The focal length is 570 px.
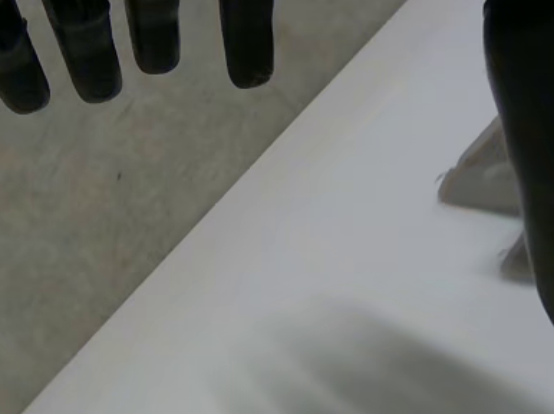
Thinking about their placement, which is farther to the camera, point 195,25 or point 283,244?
point 195,25

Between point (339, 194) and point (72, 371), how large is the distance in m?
0.341

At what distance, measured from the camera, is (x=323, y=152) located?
0.558 m

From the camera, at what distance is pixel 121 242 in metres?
0.622

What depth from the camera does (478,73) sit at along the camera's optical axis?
459 mm

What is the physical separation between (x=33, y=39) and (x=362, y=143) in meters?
0.344

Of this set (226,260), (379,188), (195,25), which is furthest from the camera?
(195,25)

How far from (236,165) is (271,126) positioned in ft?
0.210

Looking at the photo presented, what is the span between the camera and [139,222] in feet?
2.063

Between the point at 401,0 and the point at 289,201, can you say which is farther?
the point at 401,0

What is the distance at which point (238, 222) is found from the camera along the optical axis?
570mm

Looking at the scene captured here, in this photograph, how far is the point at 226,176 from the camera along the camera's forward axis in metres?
0.662

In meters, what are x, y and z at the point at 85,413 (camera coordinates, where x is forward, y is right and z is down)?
(0.481, -0.170, 0.183)

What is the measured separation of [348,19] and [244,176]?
234 mm

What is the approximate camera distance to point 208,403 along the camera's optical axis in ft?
1.202

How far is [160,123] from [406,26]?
300mm

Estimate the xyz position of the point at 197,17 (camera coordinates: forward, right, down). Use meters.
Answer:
(0.633, -0.088, -0.207)

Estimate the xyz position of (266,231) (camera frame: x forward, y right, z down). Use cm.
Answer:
(51.1, -1.0, 2.3)

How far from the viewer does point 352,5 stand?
705mm

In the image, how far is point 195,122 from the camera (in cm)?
64.3

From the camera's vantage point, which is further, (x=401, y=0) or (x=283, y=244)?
(x=401, y=0)

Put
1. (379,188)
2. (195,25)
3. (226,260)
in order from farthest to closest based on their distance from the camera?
(195,25)
(226,260)
(379,188)

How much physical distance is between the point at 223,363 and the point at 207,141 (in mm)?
319
